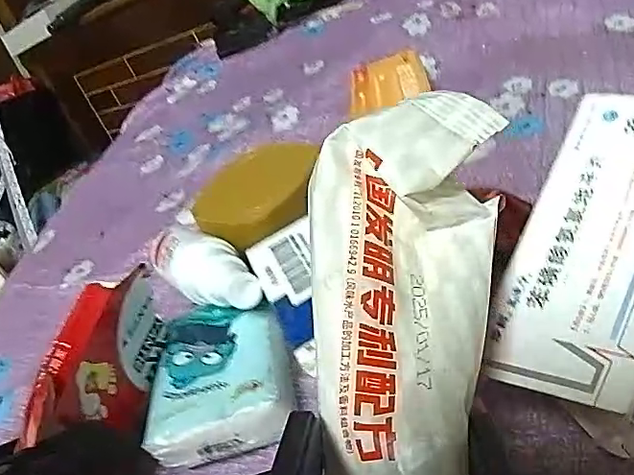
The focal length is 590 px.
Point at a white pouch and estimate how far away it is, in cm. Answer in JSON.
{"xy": [397, 325], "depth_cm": 12.4}
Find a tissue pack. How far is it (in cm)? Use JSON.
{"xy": [215, 392], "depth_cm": 19.9}
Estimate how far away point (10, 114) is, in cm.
102.9
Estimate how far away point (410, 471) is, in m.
0.11
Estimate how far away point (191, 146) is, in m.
0.43
